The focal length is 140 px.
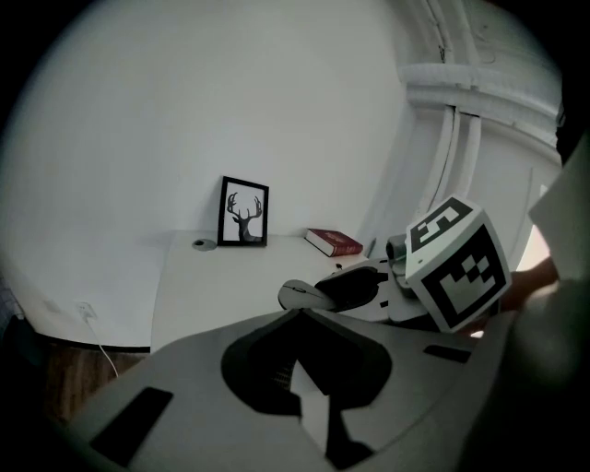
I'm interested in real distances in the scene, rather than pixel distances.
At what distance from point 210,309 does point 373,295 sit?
233 mm

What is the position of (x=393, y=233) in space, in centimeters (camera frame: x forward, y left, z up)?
(102.4, -80.5, 2.8)

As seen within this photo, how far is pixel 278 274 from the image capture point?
0.339 meters

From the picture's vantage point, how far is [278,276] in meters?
0.333

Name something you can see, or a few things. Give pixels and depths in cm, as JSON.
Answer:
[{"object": "mouse", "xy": [302, 294], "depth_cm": 16.6}]

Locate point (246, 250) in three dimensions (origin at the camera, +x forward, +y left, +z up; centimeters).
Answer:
(39.0, 14.4, -3.8)

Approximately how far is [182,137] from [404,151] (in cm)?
138.2

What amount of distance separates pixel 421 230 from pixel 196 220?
50.4 cm

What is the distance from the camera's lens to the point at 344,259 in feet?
1.835

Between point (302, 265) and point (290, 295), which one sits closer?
point (290, 295)

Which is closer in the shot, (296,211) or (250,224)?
(250,224)

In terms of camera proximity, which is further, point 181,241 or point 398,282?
point 181,241

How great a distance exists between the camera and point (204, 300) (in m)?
0.199

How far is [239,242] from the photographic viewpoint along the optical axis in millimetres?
391

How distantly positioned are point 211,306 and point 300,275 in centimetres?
22.7

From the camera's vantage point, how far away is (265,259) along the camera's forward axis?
380 mm

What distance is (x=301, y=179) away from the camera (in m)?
0.516

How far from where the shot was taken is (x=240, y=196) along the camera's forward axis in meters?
0.397
